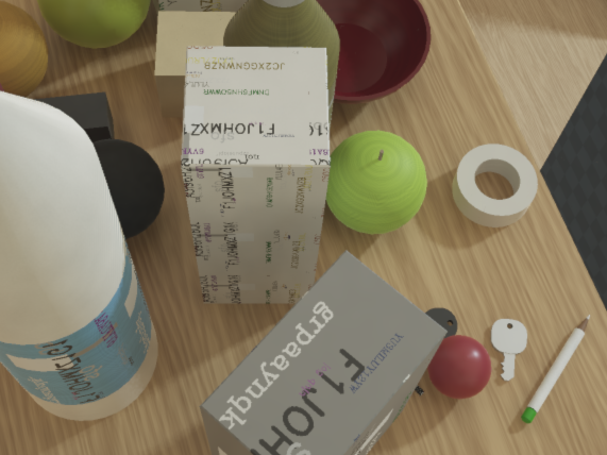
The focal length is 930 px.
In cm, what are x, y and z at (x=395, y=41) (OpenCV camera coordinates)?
(7.0, -14.0, 69.7)

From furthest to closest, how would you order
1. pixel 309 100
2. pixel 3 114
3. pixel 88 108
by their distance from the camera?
pixel 88 108 > pixel 309 100 > pixel 3 114

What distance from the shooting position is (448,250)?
0.637m

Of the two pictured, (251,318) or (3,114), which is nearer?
(3,114)

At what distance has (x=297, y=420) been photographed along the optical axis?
1.379 ft

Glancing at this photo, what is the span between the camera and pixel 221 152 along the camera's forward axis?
44.4 cm

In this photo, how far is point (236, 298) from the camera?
1.984ft

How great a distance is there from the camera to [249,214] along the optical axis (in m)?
0.490

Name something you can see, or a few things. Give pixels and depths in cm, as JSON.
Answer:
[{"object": "box", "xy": [321, 381], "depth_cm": 42.8}, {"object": "key", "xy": [508, 343], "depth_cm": 60.7}, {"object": "pen", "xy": [554, 372], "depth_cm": 59.6}]

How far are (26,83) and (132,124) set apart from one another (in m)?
0.078

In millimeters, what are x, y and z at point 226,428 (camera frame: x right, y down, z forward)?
(-34, 91, 418)

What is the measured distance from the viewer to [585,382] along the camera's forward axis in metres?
0.602

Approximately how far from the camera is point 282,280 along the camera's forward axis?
577 millimetres

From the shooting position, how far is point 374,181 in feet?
1.928

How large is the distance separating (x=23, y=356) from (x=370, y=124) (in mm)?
320

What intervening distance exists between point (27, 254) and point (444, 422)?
1.045 ft

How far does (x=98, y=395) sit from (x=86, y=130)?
0.188 meters

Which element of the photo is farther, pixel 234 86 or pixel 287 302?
pixel 287 302
